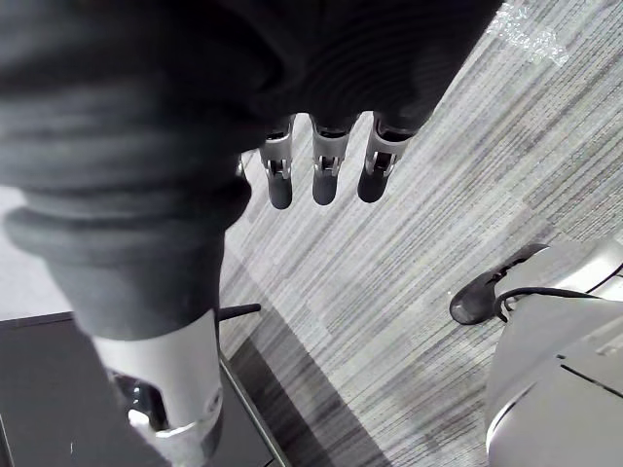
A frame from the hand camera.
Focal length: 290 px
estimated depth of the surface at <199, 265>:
0.06 meters
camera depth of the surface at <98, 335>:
0.06 meters
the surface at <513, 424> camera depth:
0.15 meters
